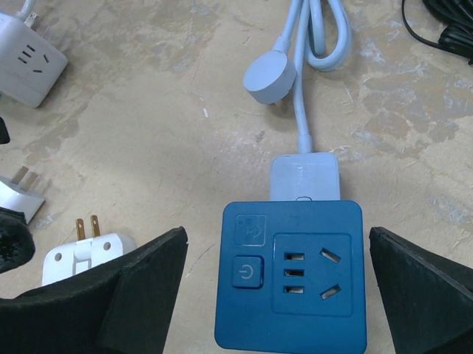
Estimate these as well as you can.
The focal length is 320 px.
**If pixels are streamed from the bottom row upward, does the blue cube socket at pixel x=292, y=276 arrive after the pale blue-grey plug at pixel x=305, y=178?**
no

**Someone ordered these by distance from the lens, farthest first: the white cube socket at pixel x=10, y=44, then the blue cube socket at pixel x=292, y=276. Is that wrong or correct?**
correct

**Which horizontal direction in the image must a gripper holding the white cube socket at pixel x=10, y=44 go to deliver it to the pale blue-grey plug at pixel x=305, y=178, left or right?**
right

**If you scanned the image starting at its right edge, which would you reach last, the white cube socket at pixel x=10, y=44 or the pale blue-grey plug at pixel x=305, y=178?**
the white cube socket

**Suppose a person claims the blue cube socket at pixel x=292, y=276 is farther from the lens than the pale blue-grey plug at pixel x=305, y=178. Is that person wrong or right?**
wrong

